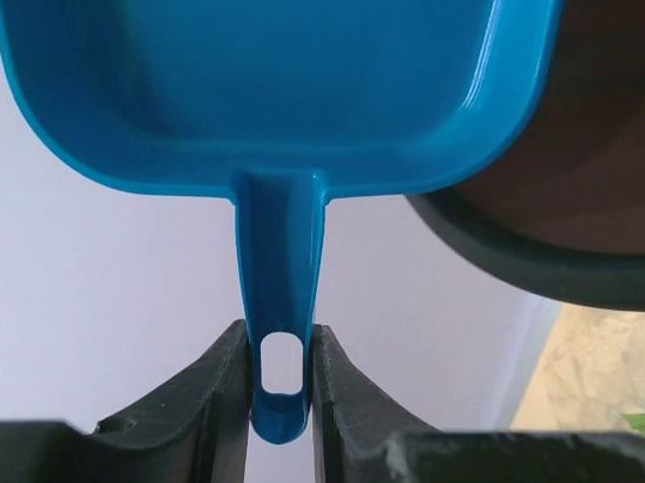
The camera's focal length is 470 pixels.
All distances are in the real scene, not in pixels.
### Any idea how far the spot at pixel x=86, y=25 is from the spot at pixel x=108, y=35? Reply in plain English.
About 0.5 centimetres.

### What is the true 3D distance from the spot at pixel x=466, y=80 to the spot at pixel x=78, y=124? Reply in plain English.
roughly 9.4 centimetres

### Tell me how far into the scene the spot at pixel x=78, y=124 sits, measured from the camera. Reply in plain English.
About 10.7 centimetres.

